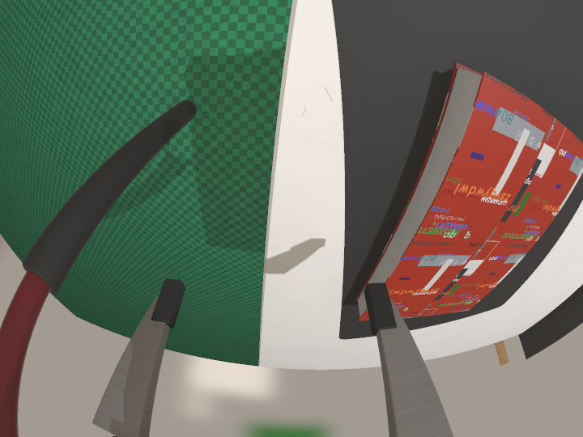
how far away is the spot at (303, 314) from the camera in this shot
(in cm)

24.1cm

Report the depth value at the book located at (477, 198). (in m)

0.101m

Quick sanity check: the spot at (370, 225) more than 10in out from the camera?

no

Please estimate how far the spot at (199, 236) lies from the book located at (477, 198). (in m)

1.393m

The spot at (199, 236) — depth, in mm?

1330mm

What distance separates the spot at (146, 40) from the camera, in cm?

60.3cm

